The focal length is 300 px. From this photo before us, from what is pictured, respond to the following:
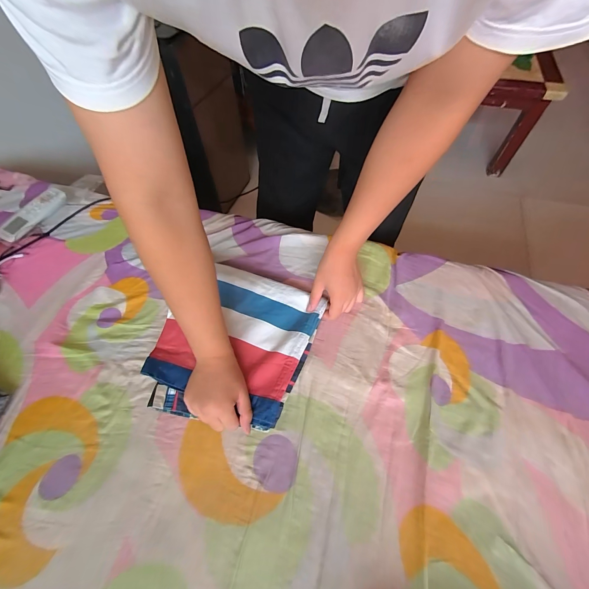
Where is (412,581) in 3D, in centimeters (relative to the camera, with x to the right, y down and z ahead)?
(13.9, 33.8, 34.8)

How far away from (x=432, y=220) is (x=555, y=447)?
1.688 meters

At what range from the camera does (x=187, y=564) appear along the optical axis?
374 millimetres

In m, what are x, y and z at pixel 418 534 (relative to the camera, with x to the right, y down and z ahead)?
(0.154, 0.298, 0.367)

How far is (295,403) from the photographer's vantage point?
46.8 centimetres

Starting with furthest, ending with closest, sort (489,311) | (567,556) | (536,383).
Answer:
(489,311), (536,383), (567,556)

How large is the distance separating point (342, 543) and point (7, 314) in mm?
707

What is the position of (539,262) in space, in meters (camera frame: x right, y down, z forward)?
(1.541, -0.204, 1.863)

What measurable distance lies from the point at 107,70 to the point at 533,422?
63.5 cm

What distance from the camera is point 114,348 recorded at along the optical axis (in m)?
0.539

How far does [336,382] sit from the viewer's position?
47.8 cm

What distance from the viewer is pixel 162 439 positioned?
447mm

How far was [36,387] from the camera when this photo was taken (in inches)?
19.53

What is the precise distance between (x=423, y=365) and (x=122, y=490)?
0.484 metres

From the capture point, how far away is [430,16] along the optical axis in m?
0.229

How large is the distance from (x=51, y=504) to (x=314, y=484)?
1.213 feet

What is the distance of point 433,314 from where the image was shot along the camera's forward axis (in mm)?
525

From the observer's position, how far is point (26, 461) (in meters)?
0.443

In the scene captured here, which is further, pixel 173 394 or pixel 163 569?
pixel 173 394

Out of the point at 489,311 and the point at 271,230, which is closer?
the point at 489,311

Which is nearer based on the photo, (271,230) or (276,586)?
(276,586)

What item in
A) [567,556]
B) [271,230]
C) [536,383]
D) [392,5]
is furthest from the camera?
[271,230]

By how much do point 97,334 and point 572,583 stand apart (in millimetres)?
764
